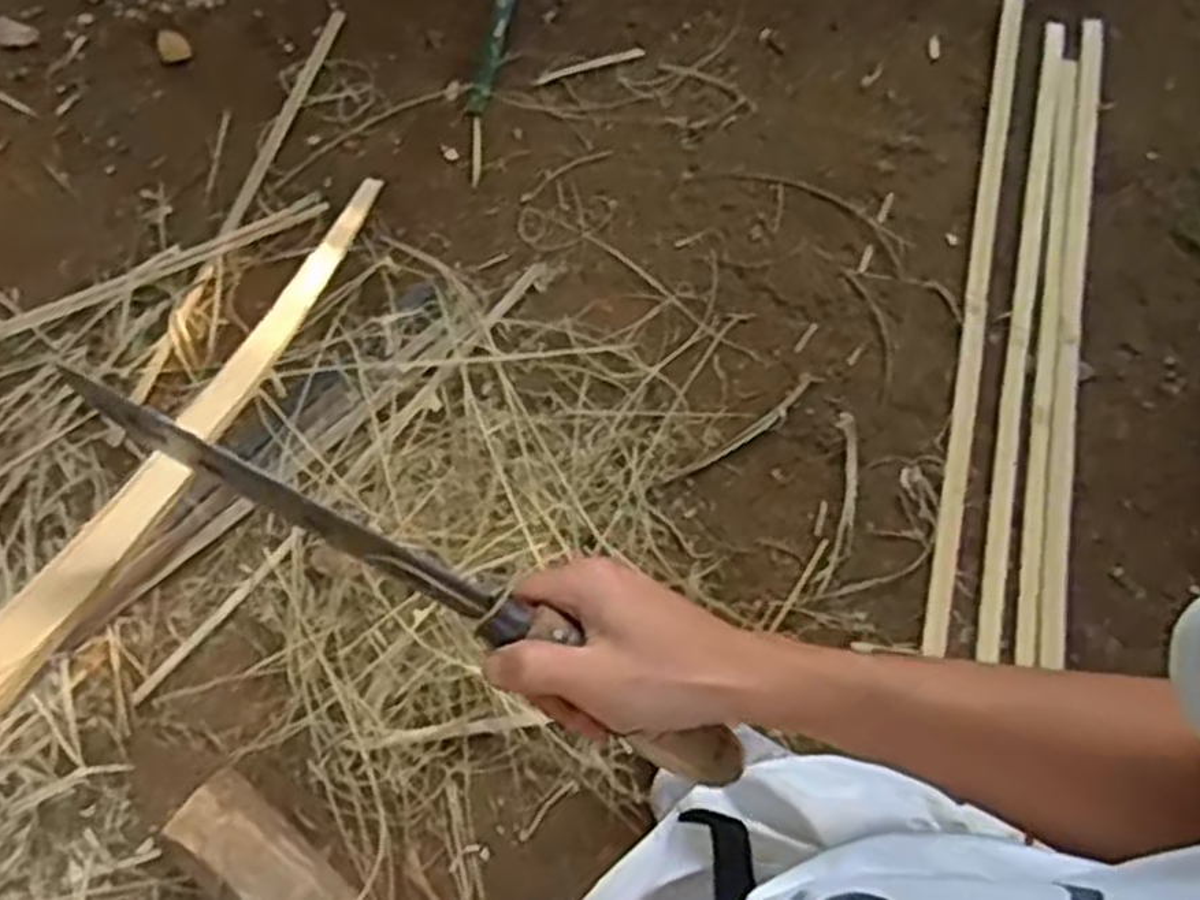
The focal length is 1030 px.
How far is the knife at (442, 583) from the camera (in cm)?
47.7
